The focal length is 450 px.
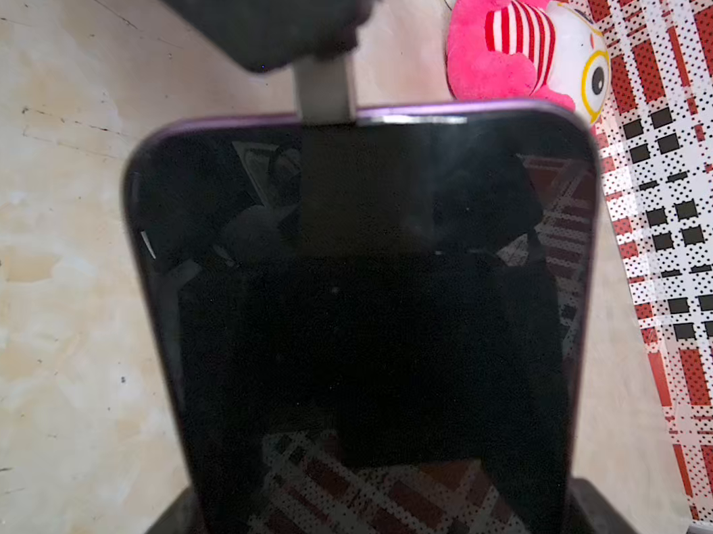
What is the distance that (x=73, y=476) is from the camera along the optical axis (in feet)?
0.660

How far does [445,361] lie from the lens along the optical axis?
0.078m

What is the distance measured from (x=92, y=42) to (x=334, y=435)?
239mm

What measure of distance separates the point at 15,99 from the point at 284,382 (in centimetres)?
21.1

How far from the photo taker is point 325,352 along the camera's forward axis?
7.9 centimetres

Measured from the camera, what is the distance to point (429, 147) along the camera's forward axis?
7.2 cm

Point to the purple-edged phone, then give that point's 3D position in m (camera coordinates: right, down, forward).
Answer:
(361, 322), at (0.001, 0.009, 0.078)

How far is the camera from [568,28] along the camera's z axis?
1.258 ft

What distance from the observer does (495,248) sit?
2.91 inches

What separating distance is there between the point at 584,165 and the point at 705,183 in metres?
0.585

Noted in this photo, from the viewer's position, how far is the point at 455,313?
0.077 meters

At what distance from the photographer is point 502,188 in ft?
0.237

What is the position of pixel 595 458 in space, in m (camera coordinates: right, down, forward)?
(0.242, 0.180, 0.445)

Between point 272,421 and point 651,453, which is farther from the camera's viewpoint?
point 651,453

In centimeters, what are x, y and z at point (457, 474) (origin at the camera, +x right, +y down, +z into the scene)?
(1.9, 3.5, 8.2)

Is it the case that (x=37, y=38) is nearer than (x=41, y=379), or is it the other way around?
(x=41, y=379)

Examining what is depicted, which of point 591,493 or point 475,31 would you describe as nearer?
point 591,493
